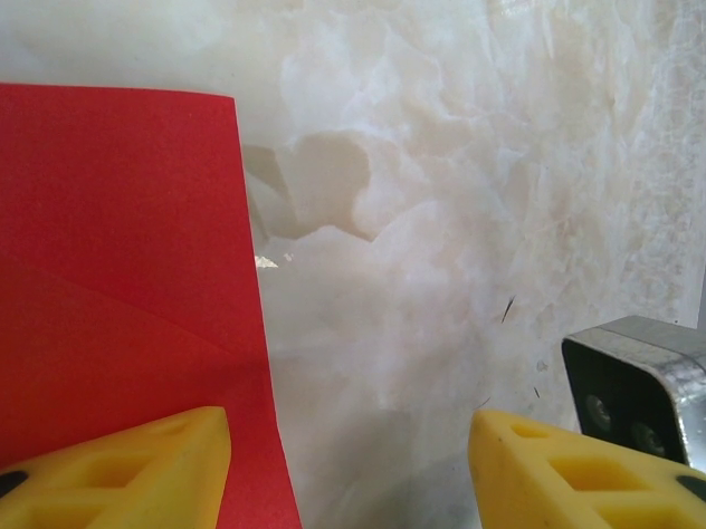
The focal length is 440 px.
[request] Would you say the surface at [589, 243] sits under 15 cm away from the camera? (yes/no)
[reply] no
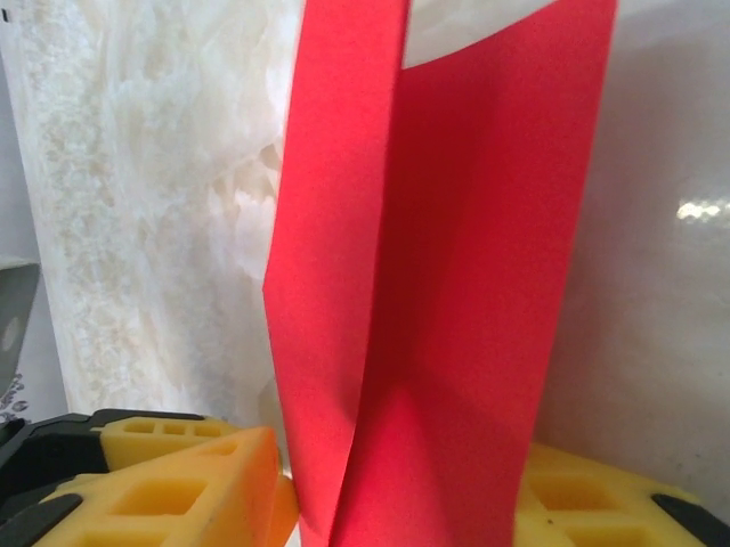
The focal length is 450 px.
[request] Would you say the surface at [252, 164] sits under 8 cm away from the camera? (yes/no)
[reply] no
